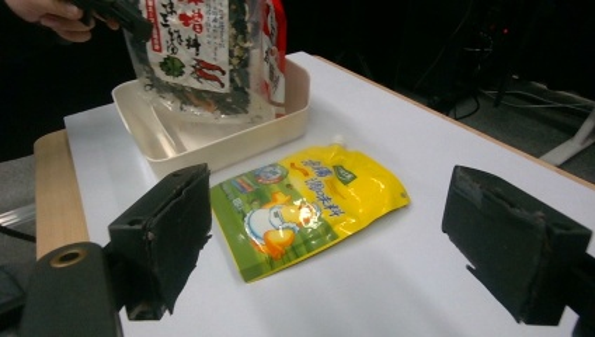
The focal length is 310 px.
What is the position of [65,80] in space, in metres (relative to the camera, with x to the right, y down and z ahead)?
(-0.913, -0.345, 1.193)

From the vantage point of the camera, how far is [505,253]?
69 millimetres

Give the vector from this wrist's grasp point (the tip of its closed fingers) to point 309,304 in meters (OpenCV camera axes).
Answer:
(0.002, 0.111, 0.150)

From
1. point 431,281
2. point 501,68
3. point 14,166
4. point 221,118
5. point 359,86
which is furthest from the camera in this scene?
point 501,68

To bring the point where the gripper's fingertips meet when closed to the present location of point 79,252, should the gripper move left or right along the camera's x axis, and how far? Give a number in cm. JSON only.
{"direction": "left", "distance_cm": 5.1}

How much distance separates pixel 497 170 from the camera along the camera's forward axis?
1.260 feet

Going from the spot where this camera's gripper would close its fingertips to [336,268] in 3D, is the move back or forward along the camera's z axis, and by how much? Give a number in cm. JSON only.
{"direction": "forward", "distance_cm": 17.5}

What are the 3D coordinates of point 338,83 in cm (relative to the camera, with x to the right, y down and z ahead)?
(8.1, -16.2, 58.6)

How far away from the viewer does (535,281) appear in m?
0.06

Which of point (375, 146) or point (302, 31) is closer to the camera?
point (375, 146)

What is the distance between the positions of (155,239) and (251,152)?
35.1 centimetres

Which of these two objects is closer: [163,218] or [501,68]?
[163,218]

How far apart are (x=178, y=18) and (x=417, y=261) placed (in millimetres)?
351

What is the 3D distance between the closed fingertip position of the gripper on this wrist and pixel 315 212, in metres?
0.21

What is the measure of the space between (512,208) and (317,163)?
1.037ft

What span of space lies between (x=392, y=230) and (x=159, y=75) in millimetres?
325

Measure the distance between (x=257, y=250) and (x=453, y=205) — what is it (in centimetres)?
22.4

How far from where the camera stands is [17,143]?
49.02 inches

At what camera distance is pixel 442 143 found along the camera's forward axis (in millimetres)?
430

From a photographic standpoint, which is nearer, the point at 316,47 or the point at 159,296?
the point at 159,296

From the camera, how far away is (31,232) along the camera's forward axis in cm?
114.1

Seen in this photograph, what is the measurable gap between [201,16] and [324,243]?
269mm

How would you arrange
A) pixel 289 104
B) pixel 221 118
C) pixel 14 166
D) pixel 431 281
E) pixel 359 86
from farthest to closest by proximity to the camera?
1. pixel 14 166
2. pixel 359 86
3. pixel 289 104
4. pixel 221 118
5. pixel 431 281

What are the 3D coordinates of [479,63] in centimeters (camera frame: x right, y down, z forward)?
(100.8, -57.6, 167.4)

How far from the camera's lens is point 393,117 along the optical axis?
0.49m

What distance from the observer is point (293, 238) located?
11.55 inches

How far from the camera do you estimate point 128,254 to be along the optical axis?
2.41 inches
